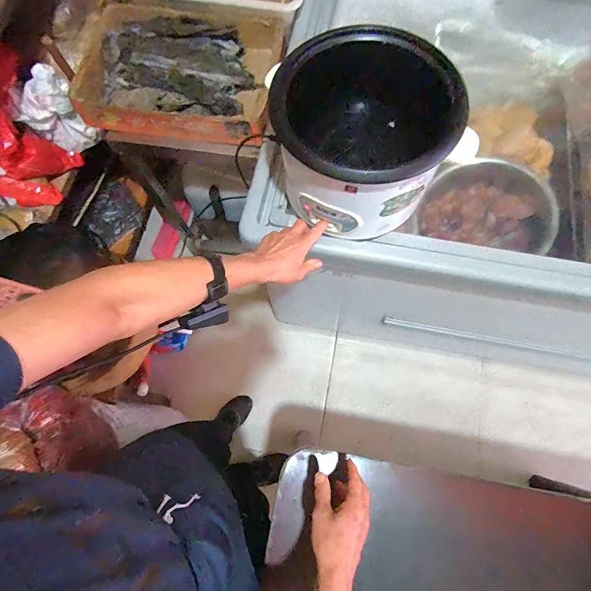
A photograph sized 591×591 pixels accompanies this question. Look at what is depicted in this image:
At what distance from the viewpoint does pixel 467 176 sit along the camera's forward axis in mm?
957

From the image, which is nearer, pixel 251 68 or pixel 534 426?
pixel 251 68

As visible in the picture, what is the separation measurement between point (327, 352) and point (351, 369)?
4.52 inches

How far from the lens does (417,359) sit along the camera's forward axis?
140.5 cm

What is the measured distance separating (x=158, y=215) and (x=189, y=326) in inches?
46.14

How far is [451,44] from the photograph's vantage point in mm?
1140

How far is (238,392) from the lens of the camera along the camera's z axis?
1.423 m

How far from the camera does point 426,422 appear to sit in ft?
4.456

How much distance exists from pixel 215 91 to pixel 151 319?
24.38 inches

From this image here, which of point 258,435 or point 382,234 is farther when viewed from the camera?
point 258,435

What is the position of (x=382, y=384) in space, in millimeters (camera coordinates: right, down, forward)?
(344, 352, 1398)

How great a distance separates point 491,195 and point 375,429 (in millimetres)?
896

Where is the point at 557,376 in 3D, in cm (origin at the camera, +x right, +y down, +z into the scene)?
(97.5, 30.2, 131.9)

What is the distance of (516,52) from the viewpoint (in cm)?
110.6

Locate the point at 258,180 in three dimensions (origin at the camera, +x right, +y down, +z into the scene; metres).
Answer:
(-0.076, -0.240, 0.747)

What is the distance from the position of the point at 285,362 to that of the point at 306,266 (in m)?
0.860

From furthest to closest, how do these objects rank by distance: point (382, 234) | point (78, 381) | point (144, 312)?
1. point (78, 381)
2. point (382, 234)
3. point (144, 312)

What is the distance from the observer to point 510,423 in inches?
50.68

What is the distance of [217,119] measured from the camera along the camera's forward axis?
0.790m

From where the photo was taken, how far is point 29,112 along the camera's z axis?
968mm

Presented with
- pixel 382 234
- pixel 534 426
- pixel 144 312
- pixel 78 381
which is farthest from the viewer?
pixel 534 426

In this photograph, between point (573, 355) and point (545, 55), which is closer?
point (545, 55)

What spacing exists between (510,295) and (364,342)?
28.79 inches
